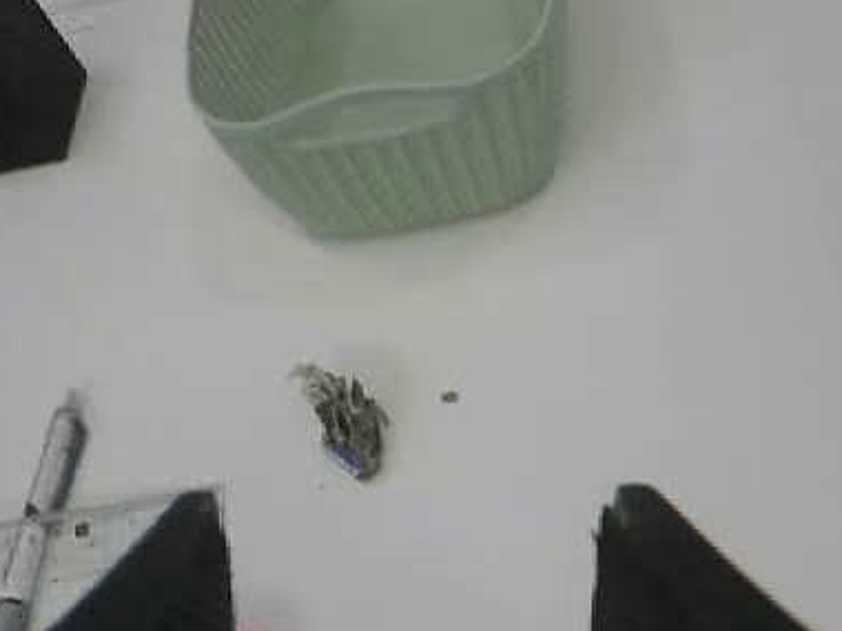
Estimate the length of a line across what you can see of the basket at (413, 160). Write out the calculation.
True size ≈ 15.5 cm
Edges: (191, 21), (563, 21)
Size in the image = 563 − 191 = 372 px
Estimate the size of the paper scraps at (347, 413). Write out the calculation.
True size ≈ 4.4 cm
Edges: (330, 372), (373, 476)
Size in the image = √((373 − 330)² + (476 − 372)²) = 113 px
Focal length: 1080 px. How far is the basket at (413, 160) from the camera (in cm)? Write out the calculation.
Depth = focal length × true size ÷ size in the image = 1080 × 15.5 ÷ 372 = 45.0 cm
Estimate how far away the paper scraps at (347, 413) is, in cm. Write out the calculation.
Depth = focal length × true size ÷ size in the image = 1080 × 4.4 ÷ 113 = 42.1 cm
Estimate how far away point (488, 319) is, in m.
0.44
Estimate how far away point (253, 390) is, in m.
0.45
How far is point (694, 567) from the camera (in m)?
0.10
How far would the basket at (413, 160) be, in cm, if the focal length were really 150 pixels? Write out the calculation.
Depth = focal length × true size ÷ size in the image = 150 × 15.5 ÷ 372 = 6.2 cm
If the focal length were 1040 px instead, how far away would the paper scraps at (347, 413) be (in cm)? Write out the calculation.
Depth = focal length × true size ÷ size in the image = 1040 × 4.4 ÷ 113 = 40.5 cm
